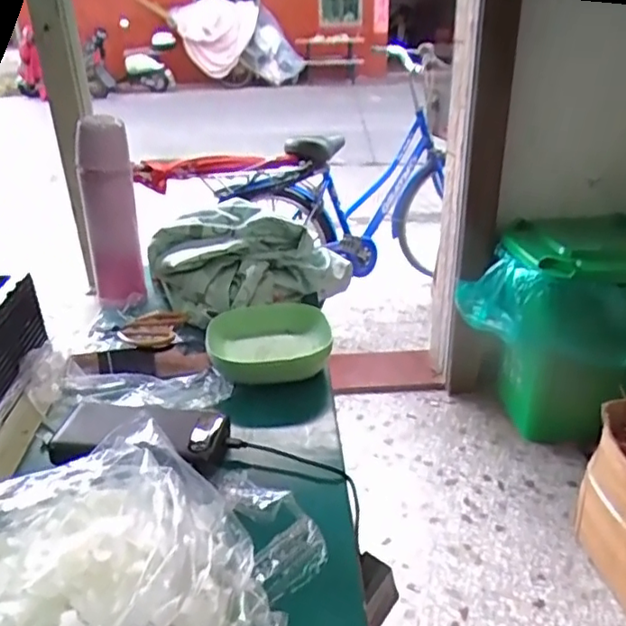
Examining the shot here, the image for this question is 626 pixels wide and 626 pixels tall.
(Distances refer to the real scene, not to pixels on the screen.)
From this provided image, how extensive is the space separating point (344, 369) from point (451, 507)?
2.016ft

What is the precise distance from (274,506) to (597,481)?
99.1 centimetres

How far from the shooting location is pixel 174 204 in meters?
1.84

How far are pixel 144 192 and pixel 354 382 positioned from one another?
34.09 inches

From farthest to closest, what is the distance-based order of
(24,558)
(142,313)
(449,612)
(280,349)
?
(449,612) > (142,313) > (280,349) > (24,558)

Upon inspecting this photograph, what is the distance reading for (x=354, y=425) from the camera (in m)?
1.78

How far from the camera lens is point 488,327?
1.59 metres

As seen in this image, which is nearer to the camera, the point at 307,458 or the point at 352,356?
the point at 307,458

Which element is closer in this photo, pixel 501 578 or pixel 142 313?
pixel 142 313

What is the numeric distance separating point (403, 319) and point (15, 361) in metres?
1.81

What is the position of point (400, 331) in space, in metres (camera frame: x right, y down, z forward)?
(0.327, 0.069, 2.260)

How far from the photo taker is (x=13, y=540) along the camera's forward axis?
1.412 feet

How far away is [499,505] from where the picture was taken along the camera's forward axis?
1.48 meters

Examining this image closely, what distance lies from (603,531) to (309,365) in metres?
0.94

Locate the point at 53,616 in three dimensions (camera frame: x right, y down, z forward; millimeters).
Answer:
(-161, 188, 377)

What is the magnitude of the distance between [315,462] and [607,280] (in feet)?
3.70

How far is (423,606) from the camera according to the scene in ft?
4.07

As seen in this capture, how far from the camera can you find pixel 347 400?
184.0 cm

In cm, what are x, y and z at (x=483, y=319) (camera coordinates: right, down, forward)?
(44.4, 1.8, 157.9)

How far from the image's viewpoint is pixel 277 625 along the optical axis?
37.5 cm

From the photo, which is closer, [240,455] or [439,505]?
[240,455]

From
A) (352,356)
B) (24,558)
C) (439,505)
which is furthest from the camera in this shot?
(352,356)

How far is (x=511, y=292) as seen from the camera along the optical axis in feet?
4.93
